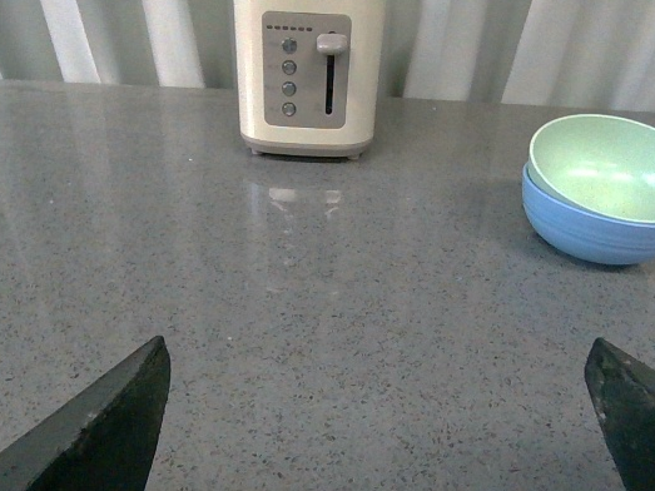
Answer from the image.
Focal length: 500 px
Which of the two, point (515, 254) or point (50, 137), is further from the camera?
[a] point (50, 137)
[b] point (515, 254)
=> [a] point (50, 137)
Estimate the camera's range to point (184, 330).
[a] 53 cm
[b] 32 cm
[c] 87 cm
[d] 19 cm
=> [b] 32 cm
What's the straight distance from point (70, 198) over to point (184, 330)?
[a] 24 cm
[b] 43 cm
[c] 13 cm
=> [a] 24 cm
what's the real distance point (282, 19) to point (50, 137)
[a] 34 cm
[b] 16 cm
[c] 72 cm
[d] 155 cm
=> [a] 34 cm
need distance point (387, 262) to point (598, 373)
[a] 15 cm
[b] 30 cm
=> [b] 30 cm
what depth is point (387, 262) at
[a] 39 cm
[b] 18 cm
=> [a] 39 cm
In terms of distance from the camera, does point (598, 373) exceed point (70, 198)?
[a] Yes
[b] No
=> [b] No
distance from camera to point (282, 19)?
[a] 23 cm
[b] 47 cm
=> [b] 47 cm
